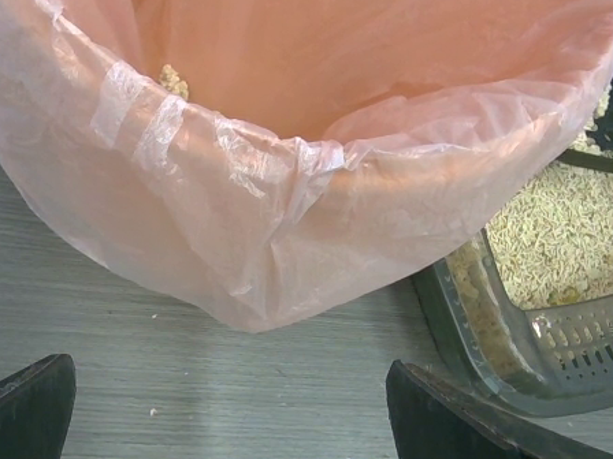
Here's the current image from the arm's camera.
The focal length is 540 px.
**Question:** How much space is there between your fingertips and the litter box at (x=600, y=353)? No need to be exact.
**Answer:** Distance is 31 cm.

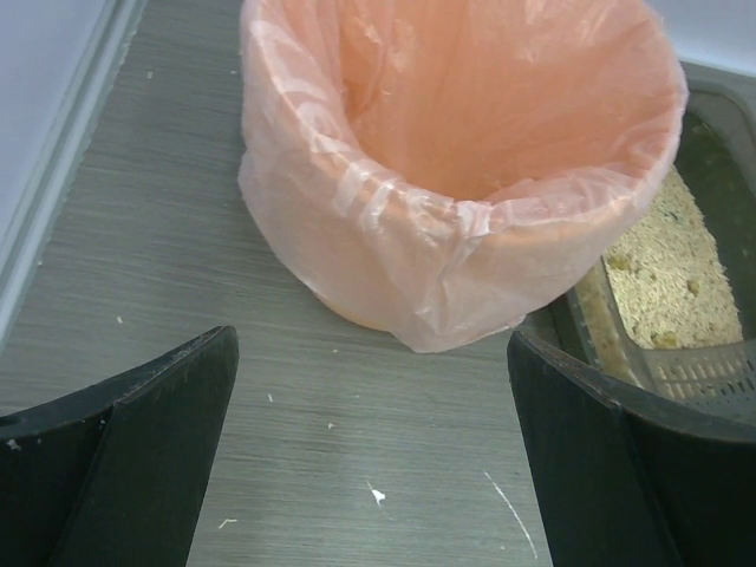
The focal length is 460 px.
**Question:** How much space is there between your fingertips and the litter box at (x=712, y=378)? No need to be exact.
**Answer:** Distance is 38 cm.

